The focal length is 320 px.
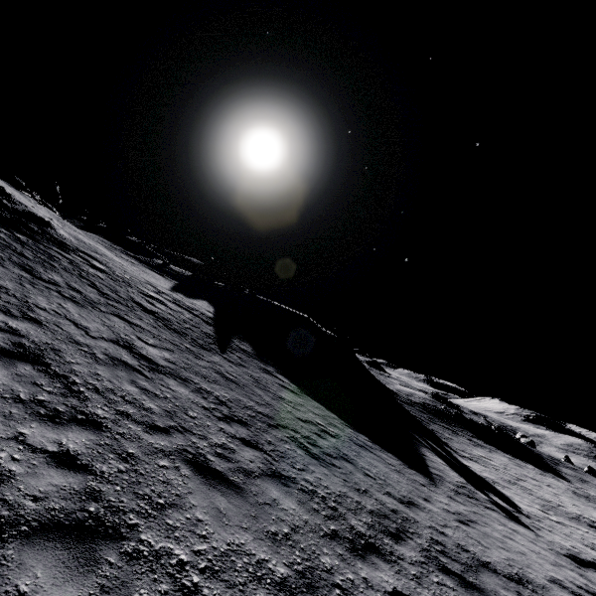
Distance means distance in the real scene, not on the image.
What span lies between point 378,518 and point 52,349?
337 inches

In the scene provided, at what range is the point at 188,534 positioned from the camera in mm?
4290

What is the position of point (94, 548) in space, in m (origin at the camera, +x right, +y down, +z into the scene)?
(-2.26, 2.80, 3.46)

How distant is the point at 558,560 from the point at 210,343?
15463 mm

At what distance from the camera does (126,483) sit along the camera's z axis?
4560mm

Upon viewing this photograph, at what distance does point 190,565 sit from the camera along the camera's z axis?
12.7 feet

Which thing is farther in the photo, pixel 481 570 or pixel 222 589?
pixel 481 570

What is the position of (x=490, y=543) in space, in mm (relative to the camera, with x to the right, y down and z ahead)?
(5762, 7410, 9597)

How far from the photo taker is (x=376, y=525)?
7248mm

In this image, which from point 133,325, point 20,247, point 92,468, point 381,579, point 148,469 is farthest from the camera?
point 20,247

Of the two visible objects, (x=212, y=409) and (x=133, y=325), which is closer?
(x=212, y=409)

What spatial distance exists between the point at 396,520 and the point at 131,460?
6724 mm

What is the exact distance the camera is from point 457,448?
2568cm

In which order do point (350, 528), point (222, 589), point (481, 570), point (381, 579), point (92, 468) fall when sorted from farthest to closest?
point (481, 570) → point (350, 528) → point (381, 579) → point (92, 468) → point (222, 589)

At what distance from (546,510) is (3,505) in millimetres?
24879

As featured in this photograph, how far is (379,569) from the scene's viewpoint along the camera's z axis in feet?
19.0

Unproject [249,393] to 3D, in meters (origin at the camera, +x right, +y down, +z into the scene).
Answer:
(-1.74, 3.47, 11.34)

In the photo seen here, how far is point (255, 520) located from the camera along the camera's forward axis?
17.4ft

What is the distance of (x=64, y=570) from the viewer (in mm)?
3108

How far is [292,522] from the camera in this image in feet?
18.8

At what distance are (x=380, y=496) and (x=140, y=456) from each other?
6.87 metres

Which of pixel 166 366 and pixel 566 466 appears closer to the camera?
pixel 166 366

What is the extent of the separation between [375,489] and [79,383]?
324 inches
